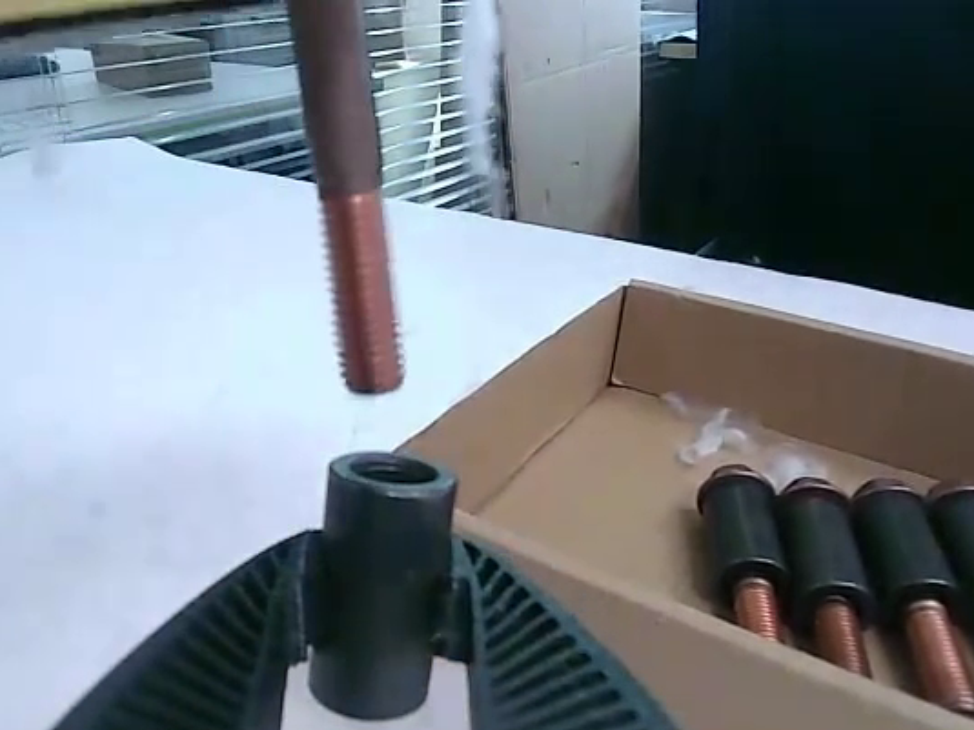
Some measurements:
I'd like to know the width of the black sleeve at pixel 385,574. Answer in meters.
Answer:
Approx. 0.020 meters
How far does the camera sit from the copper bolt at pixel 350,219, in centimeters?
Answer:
Approx. 10.4 centimeters
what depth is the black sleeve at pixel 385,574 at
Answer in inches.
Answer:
Approx. 4.5 inches
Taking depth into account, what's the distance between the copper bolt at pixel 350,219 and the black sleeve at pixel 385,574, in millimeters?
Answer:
Approx. 49 millimeters
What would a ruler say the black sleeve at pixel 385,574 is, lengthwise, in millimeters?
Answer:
Approx. 40 millimeters
